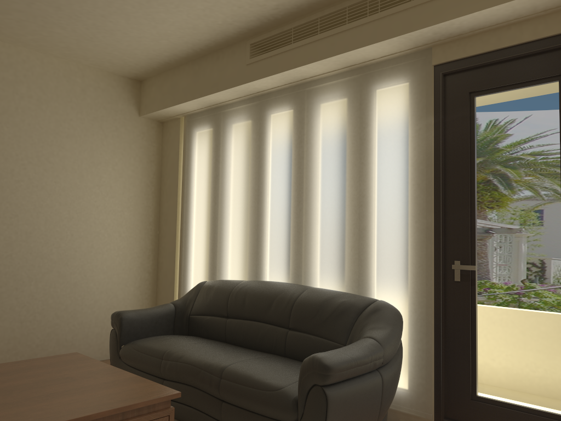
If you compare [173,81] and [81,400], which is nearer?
[81,400]

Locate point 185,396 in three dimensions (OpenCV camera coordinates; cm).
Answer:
(-64, 125, 327)

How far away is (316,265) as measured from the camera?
12.8 ft

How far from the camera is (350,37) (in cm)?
345

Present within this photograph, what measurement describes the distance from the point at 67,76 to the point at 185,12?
68.9 inches

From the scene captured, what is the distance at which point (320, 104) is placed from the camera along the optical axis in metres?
3.96

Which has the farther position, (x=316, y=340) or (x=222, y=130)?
(x=222, y=130)

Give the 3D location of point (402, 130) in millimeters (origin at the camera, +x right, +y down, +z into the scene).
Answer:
(861, -563, 3433)

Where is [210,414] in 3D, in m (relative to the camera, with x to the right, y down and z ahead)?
(-0.44, 1.30, 3.09)

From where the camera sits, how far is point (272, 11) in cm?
371

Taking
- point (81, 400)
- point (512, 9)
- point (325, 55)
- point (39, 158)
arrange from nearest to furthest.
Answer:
point (81, 400) < point (512, 9) < point (325, 55) < point (39, 158)

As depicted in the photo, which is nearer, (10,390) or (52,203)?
(10,390)

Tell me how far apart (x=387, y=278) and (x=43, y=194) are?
3.29 metres

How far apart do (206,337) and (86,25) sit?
278 centimetres

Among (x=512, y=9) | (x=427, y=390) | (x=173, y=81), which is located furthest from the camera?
(x=173, y=81)

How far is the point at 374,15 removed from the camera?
331 centimetres

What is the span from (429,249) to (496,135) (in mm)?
835

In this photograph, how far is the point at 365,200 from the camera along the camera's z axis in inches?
142

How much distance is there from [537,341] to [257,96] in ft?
9.85

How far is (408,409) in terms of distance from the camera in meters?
3.27

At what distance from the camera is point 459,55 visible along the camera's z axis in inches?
125

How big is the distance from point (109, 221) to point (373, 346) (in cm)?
332

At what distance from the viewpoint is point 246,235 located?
4.48 m
